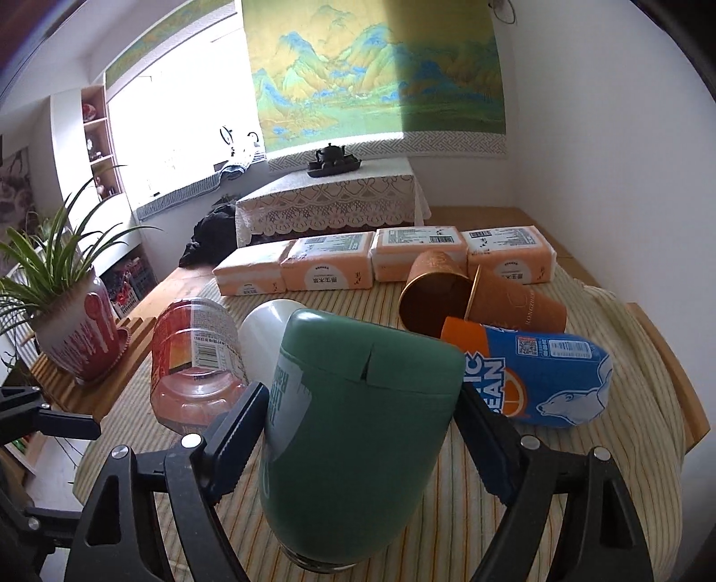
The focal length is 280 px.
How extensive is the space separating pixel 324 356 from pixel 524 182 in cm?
176.2

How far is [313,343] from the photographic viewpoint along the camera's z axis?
0.081 meters

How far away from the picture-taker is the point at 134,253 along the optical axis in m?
1.858

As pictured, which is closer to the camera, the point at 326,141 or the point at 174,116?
the point at 326,141

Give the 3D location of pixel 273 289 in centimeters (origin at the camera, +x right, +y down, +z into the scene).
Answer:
(-11.3, -2.7, 35.3)

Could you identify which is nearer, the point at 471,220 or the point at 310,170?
the point at 310,170

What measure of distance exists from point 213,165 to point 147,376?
1.958 meters

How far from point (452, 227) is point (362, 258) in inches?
5.45

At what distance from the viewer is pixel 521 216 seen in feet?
4.465

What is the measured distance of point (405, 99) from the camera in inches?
47.10

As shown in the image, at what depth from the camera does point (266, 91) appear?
47.36 inches

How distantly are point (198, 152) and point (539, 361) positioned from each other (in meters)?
3.040

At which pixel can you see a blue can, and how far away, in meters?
[537,381], 0.135 meters

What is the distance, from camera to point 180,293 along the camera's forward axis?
1106mm

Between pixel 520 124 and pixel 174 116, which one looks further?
pixel 174 116

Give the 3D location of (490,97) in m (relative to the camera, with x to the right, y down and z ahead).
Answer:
(0.754, -1.217, 1.093)

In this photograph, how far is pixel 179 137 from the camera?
1.954m

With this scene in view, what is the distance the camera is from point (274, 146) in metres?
1.443

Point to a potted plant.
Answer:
(72,323)
